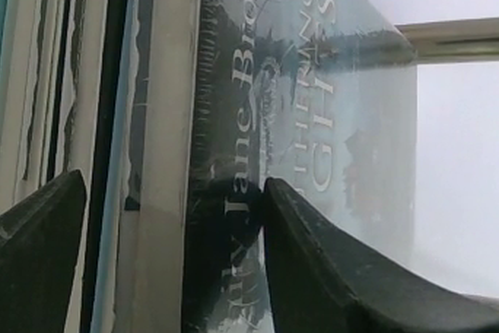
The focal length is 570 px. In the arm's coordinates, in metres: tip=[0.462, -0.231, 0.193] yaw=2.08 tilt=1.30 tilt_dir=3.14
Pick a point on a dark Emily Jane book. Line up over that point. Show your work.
Dark Emily Jane book: at (280, 78)
Spot straight below the gripper: (170, 189)
Offset right in the image ≈ 0.026 m
Offset up in the image ≈ 0.032 m
Image right, in the arm's axes = (cos(yaw), sin(yaw)) = (cos(2.08), sin(2.08)) = (-0.487, 0.873)
Image up, in the arm's axes = (-sin(yaw), cos(yaw)) = (-0.873, -0.487)
Move = offset right * image right + offset up * image up = 0.026 * (-0.487, 0.873) + 0.032 * (-0.873, -0.487) = (-0.041, 0.007) m
New position = tip + move = (0.462, -0.231) + (-0.041, 0.007) = (0.421, -0.224) m
Length of the move = sqrt((-0.041)^2 + 0.007^2) = 0.042 m
Already lined up (within 0.02 m)? 0.042 >= 0.02, so no
